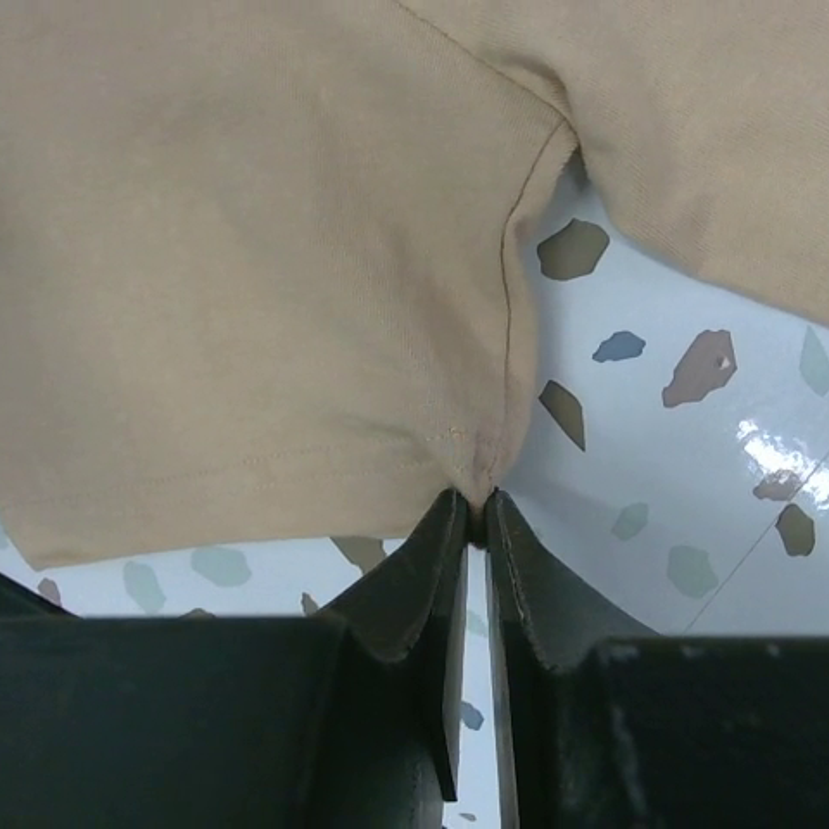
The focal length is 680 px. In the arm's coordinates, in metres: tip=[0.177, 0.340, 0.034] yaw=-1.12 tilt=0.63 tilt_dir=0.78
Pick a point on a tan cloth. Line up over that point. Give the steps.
Tan cloth: at (223, 294)
Going straight down, the gripper lands at: (497, 471)
Gap right in the picture ≈ -0.069 m
Gap up in the picture ≈ 0.043 m
Picture right, in the arm's axes = (cos(yaw), sin(yaw)) = (cos(-1.12), sin(-1.12)) = (0.436, -0.900)
Picture up, in the arm's axes = (-sin(yaw), cos(yaw)) = (0.900, 0.436)
Move = gap right × picture right + gap up × picture up = -0.069 × (0.436, -0.900) + 0.043 × (0.900, 0.436) = (0.009, 0.081) m
Goal = tip + move = (0.177, 0.340) + (0.009, 0.081) = (0.186, 0.421) m
Distance to move = √(0.009² + 0.081²) = 0.081 m
Lined up to begin with (within 0.02 m)? 0.081 ≥ 0.02, so no
